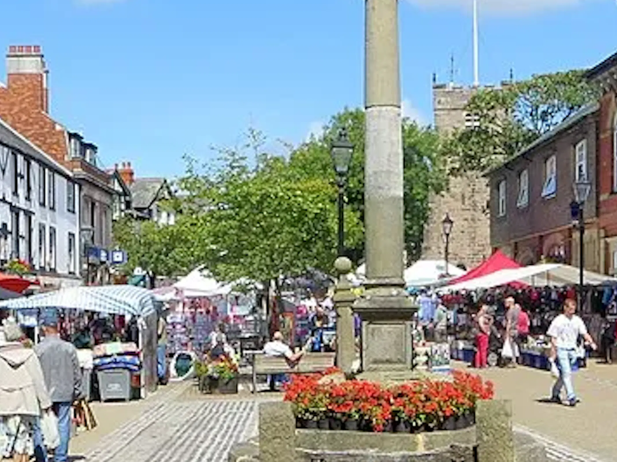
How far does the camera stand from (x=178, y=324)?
140 feet

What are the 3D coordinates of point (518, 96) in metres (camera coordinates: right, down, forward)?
(11.25, -7.19, 72.38)

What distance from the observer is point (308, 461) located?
422 inches

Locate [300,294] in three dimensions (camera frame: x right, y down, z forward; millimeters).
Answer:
(-286, 2476, 53231)

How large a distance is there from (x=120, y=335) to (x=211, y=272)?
6.41 metres

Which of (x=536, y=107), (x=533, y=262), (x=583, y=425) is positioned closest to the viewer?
(x=583, y=425)

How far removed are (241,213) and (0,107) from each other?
17.4 metres

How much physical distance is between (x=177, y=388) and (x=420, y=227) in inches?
1994

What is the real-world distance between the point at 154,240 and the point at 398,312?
5086cm

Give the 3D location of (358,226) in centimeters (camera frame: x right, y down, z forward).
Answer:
(218, -18, 5937)

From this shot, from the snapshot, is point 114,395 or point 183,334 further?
point 183,334

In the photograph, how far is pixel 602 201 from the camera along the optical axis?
4091 centimetres

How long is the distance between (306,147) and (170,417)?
57.7 meters

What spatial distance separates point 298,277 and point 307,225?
8.75 ft

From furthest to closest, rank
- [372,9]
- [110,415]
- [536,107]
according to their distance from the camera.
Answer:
[536,107] → [110,415] → [372,9]

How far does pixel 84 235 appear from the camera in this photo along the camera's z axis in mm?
58403

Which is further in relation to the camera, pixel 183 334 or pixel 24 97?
pixel 24 97

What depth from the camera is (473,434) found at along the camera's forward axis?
10862 mm

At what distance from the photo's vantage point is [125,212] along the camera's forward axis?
73.6m

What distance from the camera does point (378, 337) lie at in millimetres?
12087

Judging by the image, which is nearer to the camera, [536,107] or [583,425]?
[583,425]

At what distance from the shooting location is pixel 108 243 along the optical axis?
218ft

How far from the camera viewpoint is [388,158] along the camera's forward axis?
12.1 m
